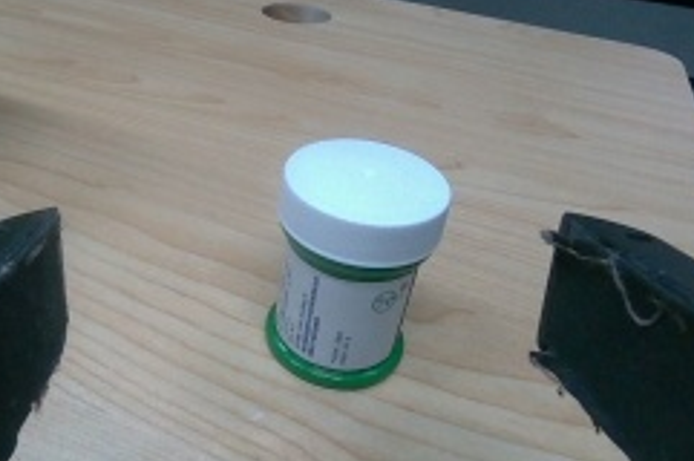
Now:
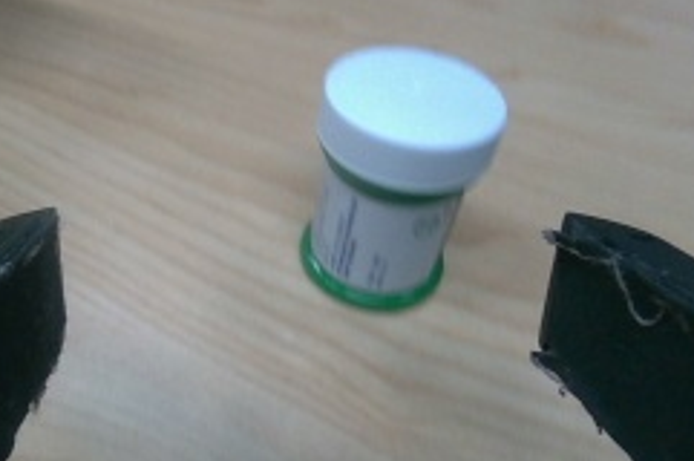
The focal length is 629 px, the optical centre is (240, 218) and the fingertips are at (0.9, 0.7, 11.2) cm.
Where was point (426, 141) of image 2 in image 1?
[381, 221]
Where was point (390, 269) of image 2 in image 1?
[352, 345]
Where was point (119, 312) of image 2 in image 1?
[88, 397]
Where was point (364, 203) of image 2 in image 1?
[325, 280]
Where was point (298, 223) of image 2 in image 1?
[262, 306]
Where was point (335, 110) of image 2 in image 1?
[295, 195]
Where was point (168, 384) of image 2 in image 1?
out of view
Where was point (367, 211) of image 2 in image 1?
[328, 288]
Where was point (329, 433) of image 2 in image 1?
out of view
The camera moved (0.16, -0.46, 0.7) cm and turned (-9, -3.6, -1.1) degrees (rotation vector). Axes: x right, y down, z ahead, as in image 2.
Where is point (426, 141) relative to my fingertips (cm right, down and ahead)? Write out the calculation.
In image 1: (381, 221)
Lens distortion: small
Without the rotation = (381, 221) rotated by (9, 3.6, 1.1) degrees = (426, 124)
Disparity in y = 124 - 141 = -17 px
Pixels from centre = 124 - 218 = -94 px
Depth = (focal length * move down - pixels from centre * move ahead) / disparity = (629 * (-0.46) - (-94) * 0.7) / (-17) = (-289.34 - (-65.8)) / (-17) = -223.54 / (-17) = 13.1 cm
Right of the camera = (x - centre x) * depth / focal length = (426 - 240) * 13.1 / 629 = 3.9 cm
Down from the camera = (y - centre y) * depth / focal length = (141 - 218) * 13.1 / 629 = -1.6 cm
Offset = (right, down, depth) - fingertips = (3.9, -1.6, 13.1) - (0.9, 0.7, 11.2) = (3.0, -2.3, 1.9) cm
Would the fingertips close on that exact spot? no
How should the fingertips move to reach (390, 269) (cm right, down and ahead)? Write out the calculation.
In image 1: (352, 345)
Lens distortion: small
Without the rotation = (352, 345) rotated by (9, 3.6, 1.1) degrees = (389, 248)
Disparity in y = 248 - 269 = -21 px
Pixels from centre = 248 - 218 = 30 px
Depth = (focal length * move down - pixels from centre * move ahead) / disparity = (629 * (-0.46) - 30 * 0.7) / (-21) = (-289.34 - 21) / (-21) = -310.34 / (-21) = 14.8 cm
Right of the camera = (x - centre x) * depth / focal length = (390 - 240) * 14.8 / 629 = 3.5 cm
Down from the camera = (y - centre y) * depth / focal length = (269 - 218) * 14.8 / 629 = 1.2 cm
Offset = (right, down, depth) - fingertips = (3.5, 1.2, 14.8) - (0.9, 0.7, 11.2) = (2.6, 0.5, 3.6) cm
Would the fingertips close on that exact spot? no
